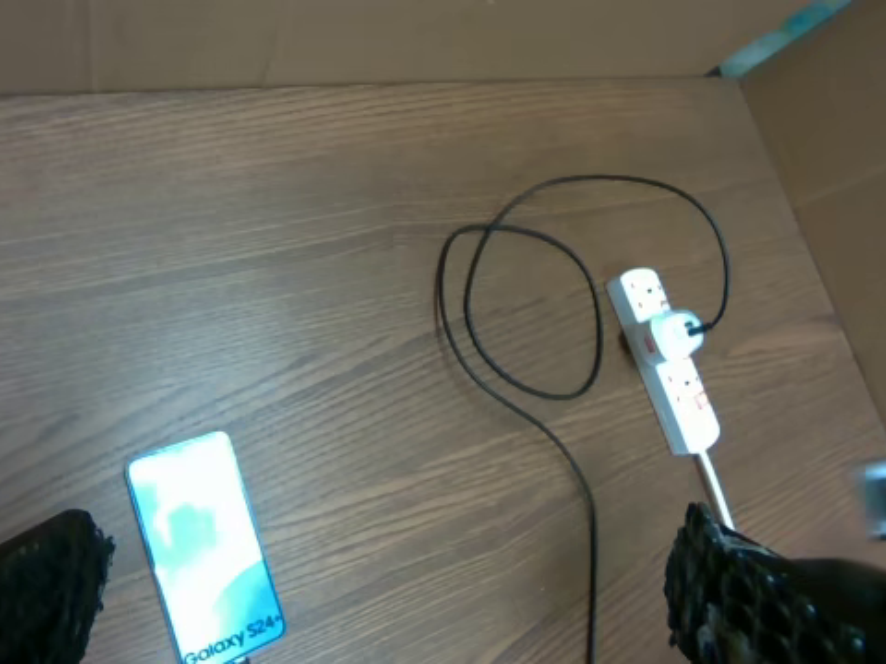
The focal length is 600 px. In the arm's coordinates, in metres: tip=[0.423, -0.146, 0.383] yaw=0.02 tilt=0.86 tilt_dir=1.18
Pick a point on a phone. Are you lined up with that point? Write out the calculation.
Phone: at (194, 513)
Where the gripper would land if lowered vertically: (164, 524)
Gap right in the picture ≈ 0.020 m
Gap up in the picture ≈ 0.009 m
Picture right, in the arm's axes = (cos(yaw), sin(yaw)) = (cos(0.02), sin(0.02)) = (1.000, 0.020)
Picture up, in the arm's axes = (-sin(yaw), cos(yaw)) = (-0.020, 1.000)
Move = gap right × picture right + gap up × picture up = 0.020 × (1.000, 0.020) + 0.009 × (-0.020, 1.000) = (0.020, 0.009) m
Target = tip + move = (0.423, -0.146) + (0.020, 0.009) = (0.443, -0.137) m
Distance to move = √(0.020² + 0.009²) = 0.022 m
Lined up (within 0.02 m)? 0.022 ≥ 0.02, so no
